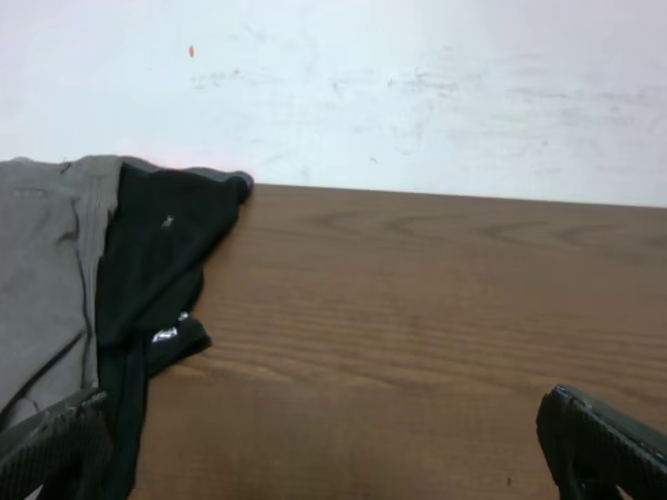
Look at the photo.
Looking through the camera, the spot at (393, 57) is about 540 millimeters away.
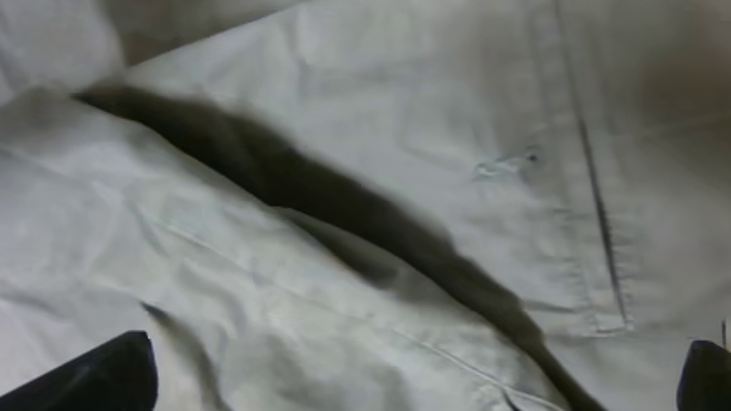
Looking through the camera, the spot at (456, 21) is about 232 millimeters away.
